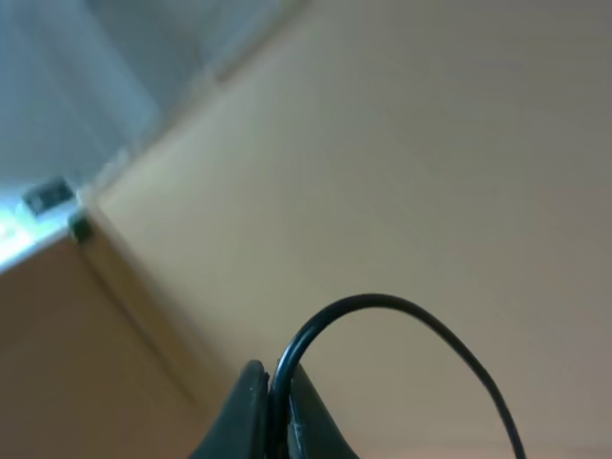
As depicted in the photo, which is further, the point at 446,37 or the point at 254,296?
the point at 254,296

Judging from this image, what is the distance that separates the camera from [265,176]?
1.440 ft

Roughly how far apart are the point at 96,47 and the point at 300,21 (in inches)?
72.28

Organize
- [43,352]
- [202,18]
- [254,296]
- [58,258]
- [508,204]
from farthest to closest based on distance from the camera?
[202,18]
[58,258]
[43,352]
[254,296]
[508,204]

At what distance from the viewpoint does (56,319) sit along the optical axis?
59.7cm

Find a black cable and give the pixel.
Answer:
(383,300)

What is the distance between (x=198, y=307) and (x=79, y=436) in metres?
0.258

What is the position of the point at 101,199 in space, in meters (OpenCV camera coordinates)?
(-0.308, -0.045, 0.600)

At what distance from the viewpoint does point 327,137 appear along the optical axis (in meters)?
0.387

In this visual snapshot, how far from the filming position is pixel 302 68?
37.1cm

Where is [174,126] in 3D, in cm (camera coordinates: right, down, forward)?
(-15.5, -12.0, 47.4)

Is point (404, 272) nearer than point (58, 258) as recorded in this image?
Yes

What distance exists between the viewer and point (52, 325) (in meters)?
0.591

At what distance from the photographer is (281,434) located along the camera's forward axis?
7.2 centimetres

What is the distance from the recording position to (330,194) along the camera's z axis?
1.345ft

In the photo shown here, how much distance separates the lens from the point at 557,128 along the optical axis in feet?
0.977

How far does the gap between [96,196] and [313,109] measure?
1.307 feet

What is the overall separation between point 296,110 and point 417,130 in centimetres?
11.5
